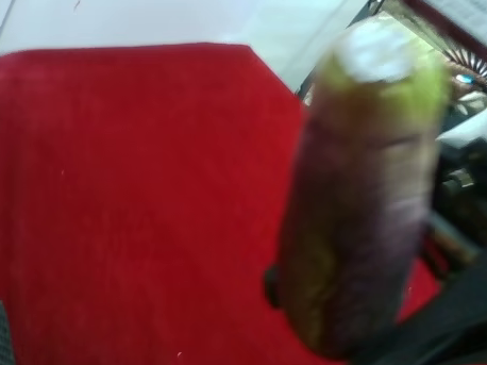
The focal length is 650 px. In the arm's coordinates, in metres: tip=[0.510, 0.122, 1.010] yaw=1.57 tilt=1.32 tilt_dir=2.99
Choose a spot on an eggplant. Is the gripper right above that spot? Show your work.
Eggplant: at (364, 197)
Where the gripper would land: below the picture
Error right in the picture ≈ 0.027 m
Error up in the picture ≈ 0.043 m
Picture right, in the arm's axes = (cos(yaw), sin(yaw)) = (cos(1.57), sin(1.57)) = (0.001, 1.000)
Picture up, in the arm's axes = (-sin(yaw), cos(yaw)) = (-1.000, 0.001)
Move = error right × picture right + error up × picture up = 0.027 × (0.001, 1.000) + 0.043 × (-1.000, 0.001) = (-0.043, 0.027) m
Goal = tip + move = (0.510, 0.122) + (-0.043, 0.027) = (0.467, 0.149) m
Length of the move = √((-0.043)² + 0.027²) = 0.051 m
Lined up (within 0.02 m)? 0.051 ≥ 0.02, so no
